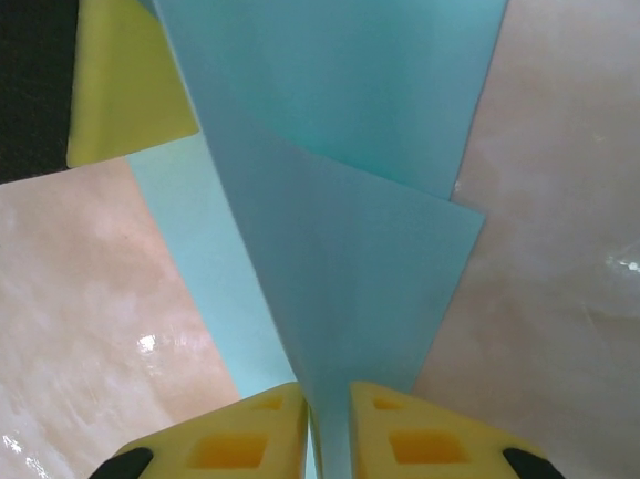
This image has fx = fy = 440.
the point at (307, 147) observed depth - 94 mm
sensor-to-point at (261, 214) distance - 97 mm
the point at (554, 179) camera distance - 81 mm
